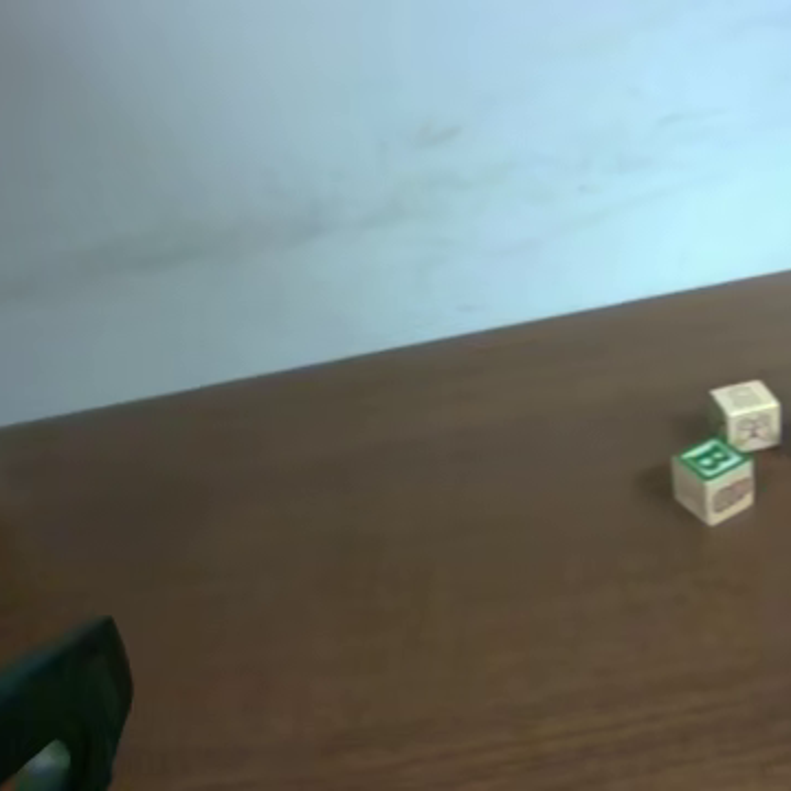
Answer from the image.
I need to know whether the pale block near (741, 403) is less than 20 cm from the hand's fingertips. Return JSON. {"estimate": false}
